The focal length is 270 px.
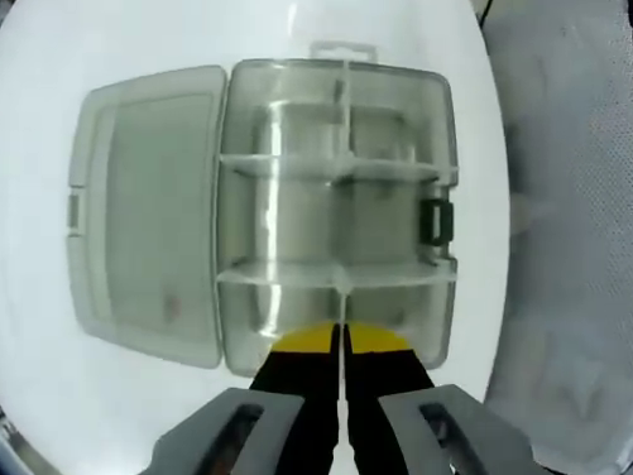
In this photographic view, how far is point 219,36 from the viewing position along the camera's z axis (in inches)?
5.98

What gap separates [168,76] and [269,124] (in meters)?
0.073

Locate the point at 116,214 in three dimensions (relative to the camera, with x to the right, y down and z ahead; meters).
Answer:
(-0.139, -0.012, 0.148)

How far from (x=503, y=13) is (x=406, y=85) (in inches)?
6.90

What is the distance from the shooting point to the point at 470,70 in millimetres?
159

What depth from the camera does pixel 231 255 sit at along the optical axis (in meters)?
0.137

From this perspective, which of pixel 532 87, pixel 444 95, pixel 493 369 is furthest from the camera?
pixel 493 369

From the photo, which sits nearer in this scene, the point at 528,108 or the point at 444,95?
the point at 444,95

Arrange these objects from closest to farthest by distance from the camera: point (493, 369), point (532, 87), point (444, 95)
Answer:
point (444, 95)
point (532, 87)
point (493, 369)

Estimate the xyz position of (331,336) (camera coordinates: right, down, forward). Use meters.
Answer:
(0.005, 0.038, 0.098)

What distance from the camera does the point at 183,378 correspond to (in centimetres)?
17.0

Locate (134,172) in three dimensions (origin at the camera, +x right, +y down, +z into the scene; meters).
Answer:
(-0.124, -0.040, 0.147)

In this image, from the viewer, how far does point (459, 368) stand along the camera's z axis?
0.176 meters

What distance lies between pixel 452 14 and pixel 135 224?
30.8 cm

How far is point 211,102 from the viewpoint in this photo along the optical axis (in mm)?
129

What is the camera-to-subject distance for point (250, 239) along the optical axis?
0.530 ft

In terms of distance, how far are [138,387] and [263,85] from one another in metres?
0.256

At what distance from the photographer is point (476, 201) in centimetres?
16.7

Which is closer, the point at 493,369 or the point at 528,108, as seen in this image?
the point at 528,108

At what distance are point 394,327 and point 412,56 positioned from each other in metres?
0.198

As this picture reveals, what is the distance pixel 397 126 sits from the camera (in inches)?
6.30

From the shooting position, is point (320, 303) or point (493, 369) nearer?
point (320, 303)

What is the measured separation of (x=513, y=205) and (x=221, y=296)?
0.228 metres
